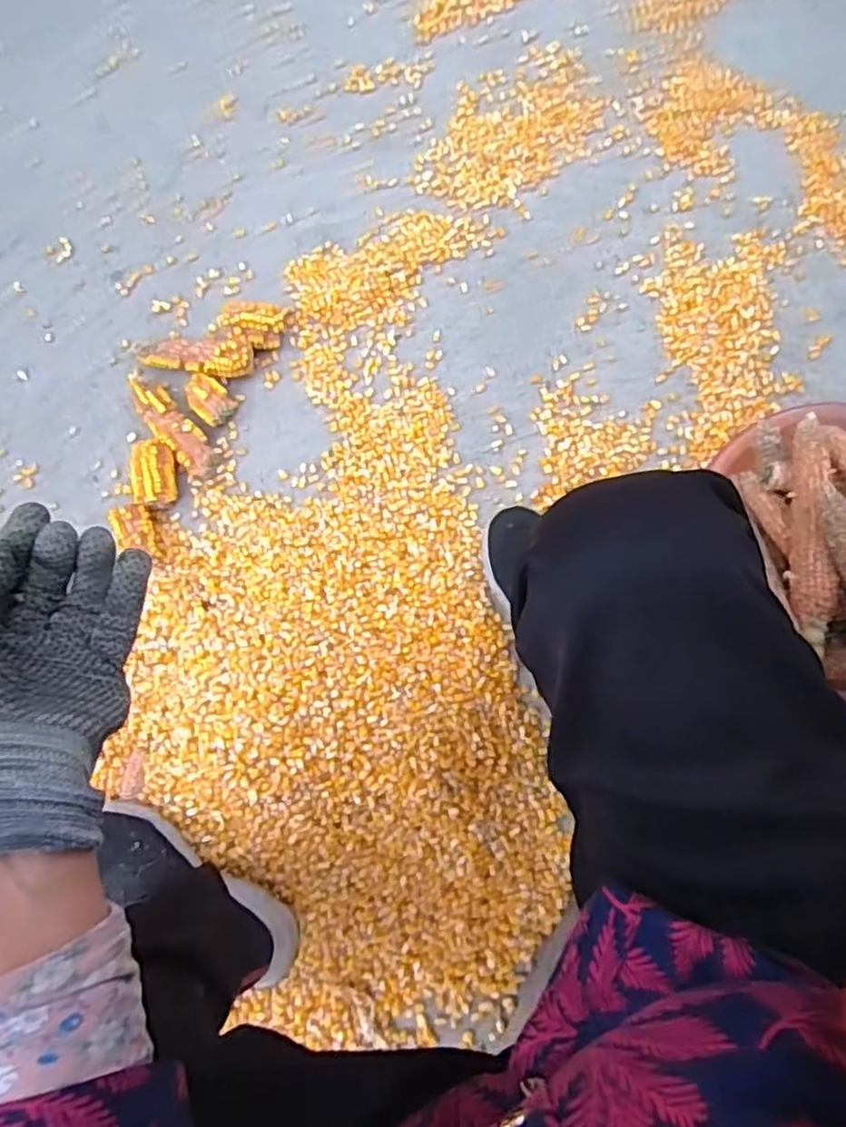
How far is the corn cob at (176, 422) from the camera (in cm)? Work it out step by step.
Edges: (130, 378), (211, 470)
Physical size ≈ 14.2 cm
Apparent size = √((211 − 130)² + (470 − 378)²) = 123 px
Focal length ≈ 680 px
Distance from the camera = focal length × physical size / apparent size = 680 × 14.2 / 123 = 78.5 cm
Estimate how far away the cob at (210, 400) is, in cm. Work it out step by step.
Edges: (189, 379), (230, 417)
Physical size ≈ 6.7 cm
Apparent size = √((230 − 189)² + (417 − 379)²) = 56 px
Distance from the camera = focal length × physical size / apparent size = 680 × 6.7 / 56 = 81.4 cm
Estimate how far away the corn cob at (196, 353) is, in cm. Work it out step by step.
Edges: (137, 355), (254, 355)
Physical size ≈ 13.8 cm
Apparent size = 254 − 137 = 117 px
Distance from the camera = focal length × physical size / apparent size = 680 × 13.8 / 117 = 80.2 cm
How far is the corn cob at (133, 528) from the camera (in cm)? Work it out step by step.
Edges: (109, 511), (160, 552)
Physical size ≈ 7.2 cm
Apparent size = √((160 − 109)² + (552 − 511)²) = 65 px
Distance from the camera = focal length × physical size / apparent size = 680 × 7.2 / 65 = 75.3 cm
